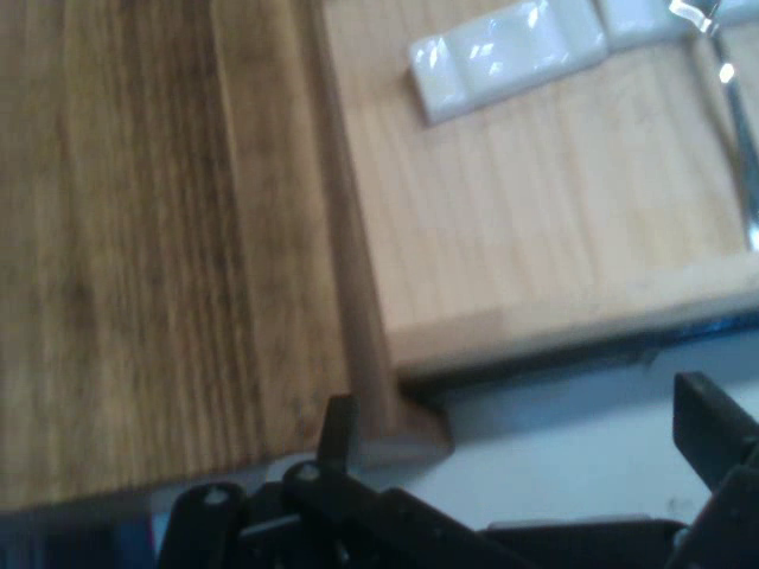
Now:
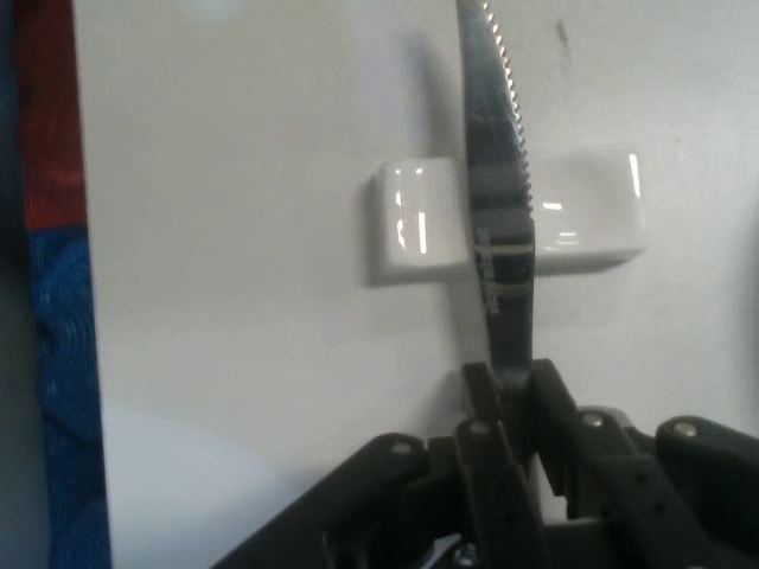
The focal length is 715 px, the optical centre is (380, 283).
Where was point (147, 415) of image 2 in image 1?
out of view
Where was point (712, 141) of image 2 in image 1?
out of view
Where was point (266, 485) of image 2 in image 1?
out of view
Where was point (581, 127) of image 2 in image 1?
out of view
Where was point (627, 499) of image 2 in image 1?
on the gripper
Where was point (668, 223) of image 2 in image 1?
out of view
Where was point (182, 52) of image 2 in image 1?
out of view
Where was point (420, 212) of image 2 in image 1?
out of view
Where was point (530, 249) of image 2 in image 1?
out of view
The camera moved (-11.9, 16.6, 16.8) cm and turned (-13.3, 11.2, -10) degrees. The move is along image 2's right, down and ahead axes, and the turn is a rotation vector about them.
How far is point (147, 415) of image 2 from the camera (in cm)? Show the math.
Match in image 1: out of view, so can't triangulate
Estimated depth ≈ 21.3 cm
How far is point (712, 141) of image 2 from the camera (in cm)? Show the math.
Match in image 1: out of view, so can't triangulate
Estimated depth ≈ 21.7 cm
